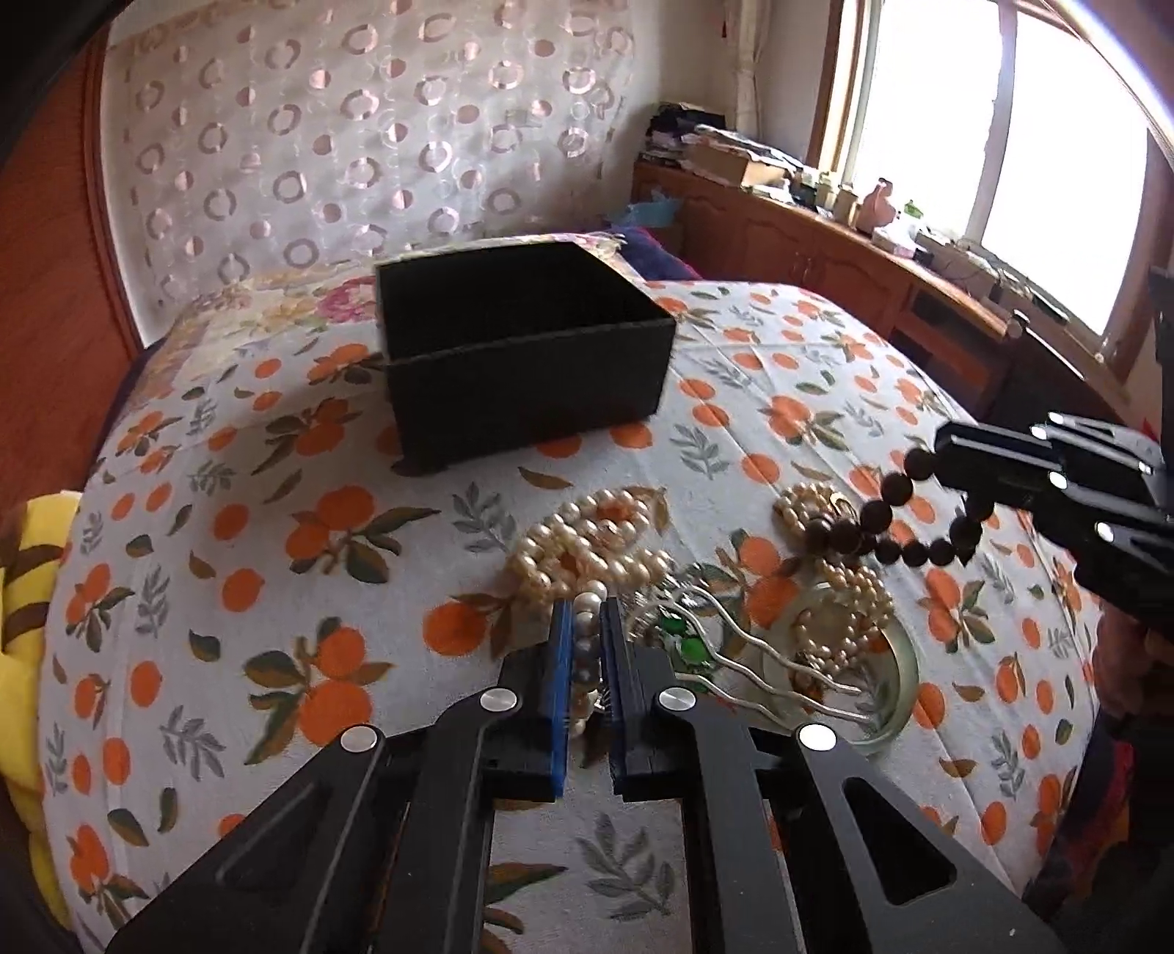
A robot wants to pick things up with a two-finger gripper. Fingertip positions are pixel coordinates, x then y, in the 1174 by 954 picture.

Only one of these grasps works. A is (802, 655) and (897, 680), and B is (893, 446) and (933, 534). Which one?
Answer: B

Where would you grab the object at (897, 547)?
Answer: [[874, 488], [942, 511]]

